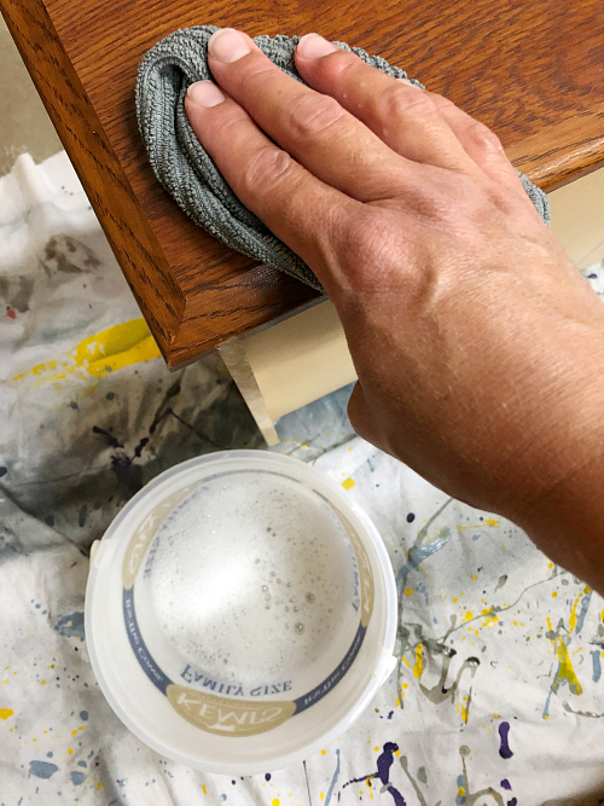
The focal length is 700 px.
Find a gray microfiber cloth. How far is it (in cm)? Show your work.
Location: (198, 167)
Opposite edges: (137, 83), (546, 221)
Size in the image = sqrt((546 - 137)^2 + (221 - 83)^2) = 432 px
True size ≈ 18.2 cm
Distance = focal length * true size / size in the image = 700 * 18.2 / 432 = 29.5 cm
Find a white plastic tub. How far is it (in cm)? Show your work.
Location: (240, 613)
Opposite edges: (207, 770), (274, 453)
Size in the image = sqrt((274 - 207)^2 + (770 - 453)^2) = 324 px
True size ≈ 22.0 cm
Distance = focal length * true size / size in the image = 700 * 22.0 / 324 = 47.5 cm
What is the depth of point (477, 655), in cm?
51.9
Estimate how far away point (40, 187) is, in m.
0.598
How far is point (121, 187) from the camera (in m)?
0.306
